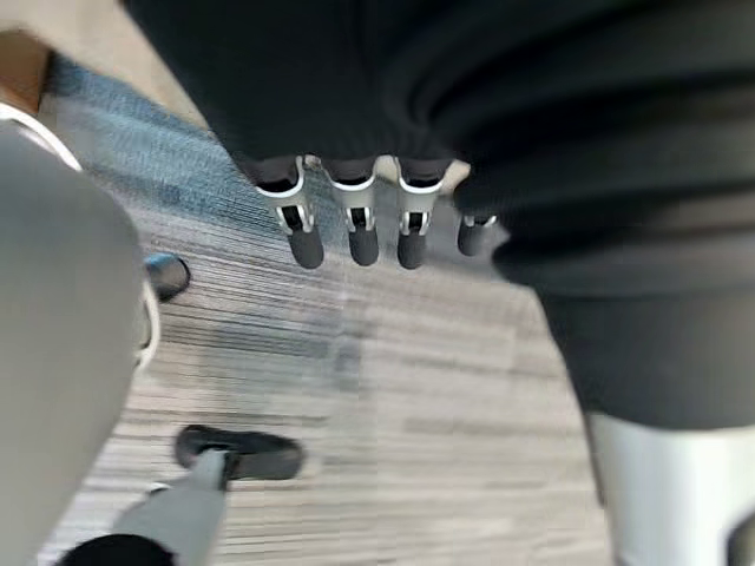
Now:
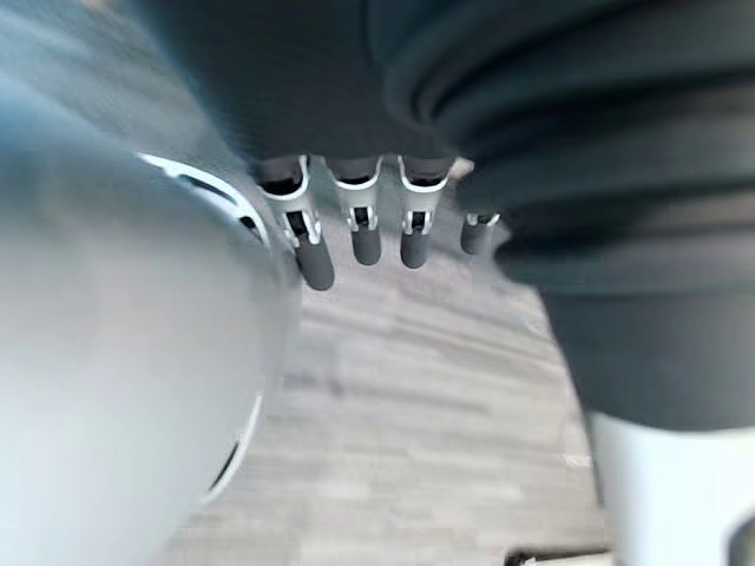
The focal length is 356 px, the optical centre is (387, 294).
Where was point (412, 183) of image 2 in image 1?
on the gripper
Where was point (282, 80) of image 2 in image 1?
on the gripper
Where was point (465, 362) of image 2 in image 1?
hidden
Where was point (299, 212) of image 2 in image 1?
on the gripper
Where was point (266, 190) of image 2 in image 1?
on the gripper
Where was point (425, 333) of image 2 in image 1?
hidden
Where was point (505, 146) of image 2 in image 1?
on the gripper
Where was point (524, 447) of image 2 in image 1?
hidden
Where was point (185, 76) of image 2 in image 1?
on the gripper
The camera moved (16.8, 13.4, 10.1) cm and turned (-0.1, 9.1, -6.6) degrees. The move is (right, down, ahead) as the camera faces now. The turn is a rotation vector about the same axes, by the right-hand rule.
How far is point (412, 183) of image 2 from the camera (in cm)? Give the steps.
Match in image 1: it moves with the camera, so can't triangulate
Estimated depth: about 12.9 cm
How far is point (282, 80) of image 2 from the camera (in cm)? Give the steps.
Match in image 1: it moves with the camera, so can't triangulate
Estimated depth: about 6.7 cm
